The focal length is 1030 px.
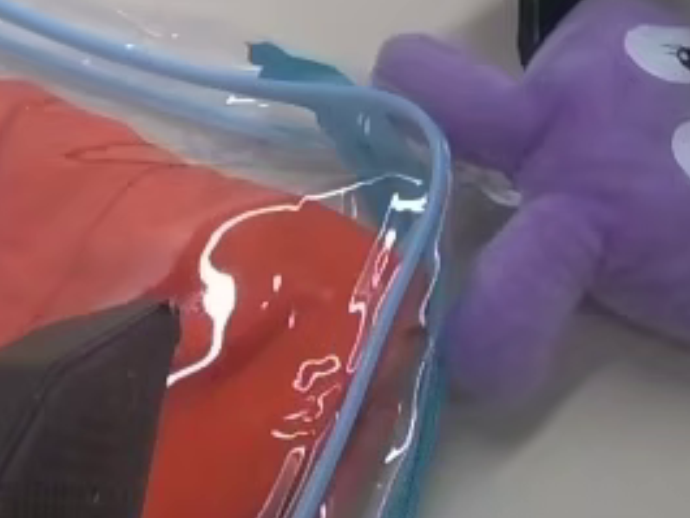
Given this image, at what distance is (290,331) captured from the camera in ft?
0.689

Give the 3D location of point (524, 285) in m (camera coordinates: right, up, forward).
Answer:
(0.038, -0.006, 0.215)

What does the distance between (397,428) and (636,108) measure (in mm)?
88

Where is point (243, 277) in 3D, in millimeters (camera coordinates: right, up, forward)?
(-20, -4, 216)

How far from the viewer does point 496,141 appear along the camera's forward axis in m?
0.235

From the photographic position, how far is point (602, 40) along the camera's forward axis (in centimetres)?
23.3

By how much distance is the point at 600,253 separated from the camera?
220 millimetres

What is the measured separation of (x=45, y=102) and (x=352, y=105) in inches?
3.09

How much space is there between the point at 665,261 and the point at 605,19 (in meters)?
0.063

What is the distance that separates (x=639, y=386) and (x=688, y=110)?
0.063m

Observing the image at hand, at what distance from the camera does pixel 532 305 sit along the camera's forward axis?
21.4 centimetres

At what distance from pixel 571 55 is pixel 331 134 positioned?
0.200 ft

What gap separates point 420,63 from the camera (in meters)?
0.241

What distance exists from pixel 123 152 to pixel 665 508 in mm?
146

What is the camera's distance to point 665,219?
213 millimetres

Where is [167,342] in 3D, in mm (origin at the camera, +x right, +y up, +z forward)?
(-17, -8, 103)

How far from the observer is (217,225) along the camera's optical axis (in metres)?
0.226

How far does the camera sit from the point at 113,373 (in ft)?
0.283
